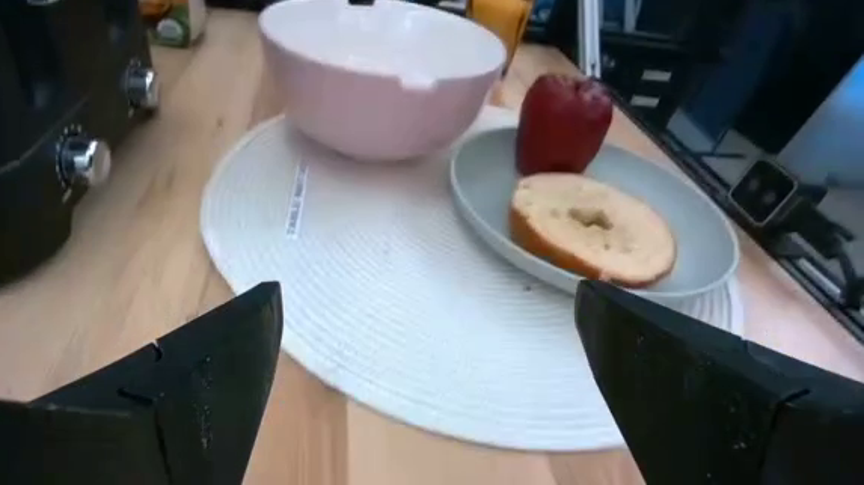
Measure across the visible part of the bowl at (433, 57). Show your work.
True size ≈ 15.1 cm
Opposite edges: (270, 72), (491, 86)
Size in pixels = √((491 − 270)² + (86 − 72)²) = 221 px
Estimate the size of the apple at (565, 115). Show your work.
True size ≈ 6.7 cm
Opposite edges: (558, 170), (570, 78)
Size in pixels = √((570 − 558)² + (170 − 78)²) = 93 px
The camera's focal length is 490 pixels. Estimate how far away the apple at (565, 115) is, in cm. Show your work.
Depth = focal length × true size / size in pixels = 490 × 6.7 / 93 = 35.3 cm
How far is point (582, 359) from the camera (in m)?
0.260
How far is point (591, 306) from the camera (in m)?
0.100
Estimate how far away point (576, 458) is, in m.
0.217
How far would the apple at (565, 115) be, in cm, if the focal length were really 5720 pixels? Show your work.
Depth = focal length × true size / size in pixels = 5720 × 6.7 / 93 = 412.1 cm
